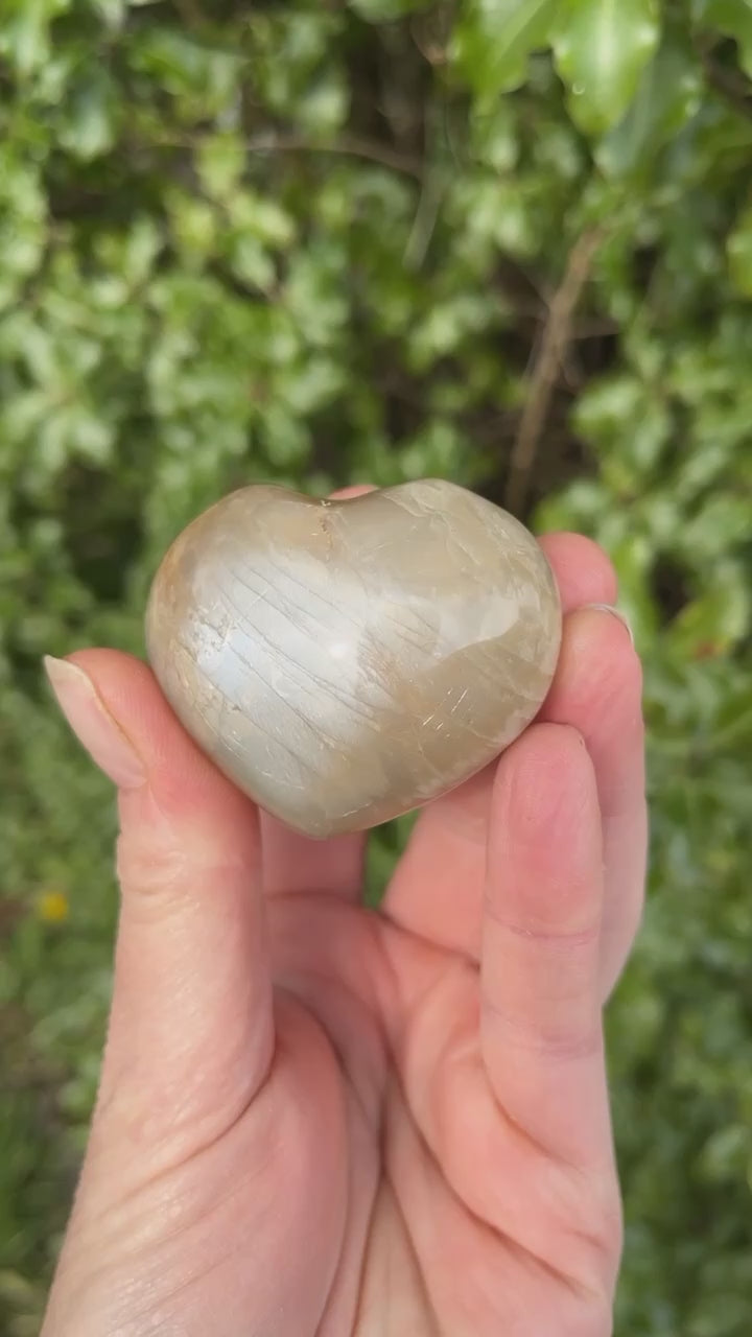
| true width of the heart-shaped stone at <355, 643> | 5.5 centimeters |
